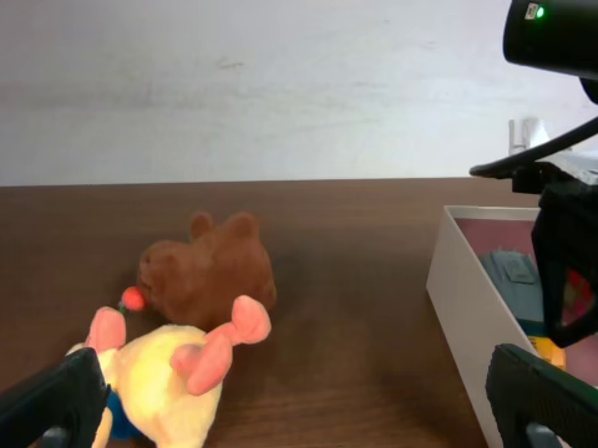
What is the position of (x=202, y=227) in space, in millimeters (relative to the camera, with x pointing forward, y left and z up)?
(353, 84, -3)

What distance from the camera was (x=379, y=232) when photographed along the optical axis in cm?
49.9

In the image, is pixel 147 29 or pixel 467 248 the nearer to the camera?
pixel 467 248

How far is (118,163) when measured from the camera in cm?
59.1

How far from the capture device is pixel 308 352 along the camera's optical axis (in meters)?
0.33

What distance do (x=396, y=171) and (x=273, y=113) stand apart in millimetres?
214

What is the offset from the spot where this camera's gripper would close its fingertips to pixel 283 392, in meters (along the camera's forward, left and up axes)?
(0.198, 0.011, -0.089)

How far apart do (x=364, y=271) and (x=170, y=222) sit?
9.84 inches

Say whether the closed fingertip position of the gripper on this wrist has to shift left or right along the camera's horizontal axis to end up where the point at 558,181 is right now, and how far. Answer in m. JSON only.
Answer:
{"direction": "right", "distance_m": 0.163}

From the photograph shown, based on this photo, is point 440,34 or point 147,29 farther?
point 440,34

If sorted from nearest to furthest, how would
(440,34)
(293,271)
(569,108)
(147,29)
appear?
(293,271) < (147,29) < (440,34) < (569,108)

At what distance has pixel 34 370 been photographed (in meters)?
0.31

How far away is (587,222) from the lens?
20.4 cm

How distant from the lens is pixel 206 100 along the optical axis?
56.1 centimetres

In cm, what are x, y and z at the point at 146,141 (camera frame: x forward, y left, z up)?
(57.9, 21.9, 11.9)

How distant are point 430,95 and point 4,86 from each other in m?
0.58

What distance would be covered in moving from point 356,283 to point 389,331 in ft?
0.23

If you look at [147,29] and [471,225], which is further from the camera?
[147,29]

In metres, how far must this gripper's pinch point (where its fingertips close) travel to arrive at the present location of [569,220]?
0.19

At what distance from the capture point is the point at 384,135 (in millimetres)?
610

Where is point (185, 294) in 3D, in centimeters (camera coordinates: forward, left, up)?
(32.3, 9.1, -5.6)

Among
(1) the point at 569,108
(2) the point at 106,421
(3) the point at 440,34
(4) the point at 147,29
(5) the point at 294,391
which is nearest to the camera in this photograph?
(2) the point at 106,421

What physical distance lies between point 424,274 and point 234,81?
0.35 meters

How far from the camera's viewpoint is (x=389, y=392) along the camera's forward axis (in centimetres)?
29.5

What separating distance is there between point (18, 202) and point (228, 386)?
1.443 ft

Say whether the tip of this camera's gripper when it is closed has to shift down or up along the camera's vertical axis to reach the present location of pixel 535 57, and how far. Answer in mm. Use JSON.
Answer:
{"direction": "up", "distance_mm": 118}

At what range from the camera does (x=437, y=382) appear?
0.30 meters
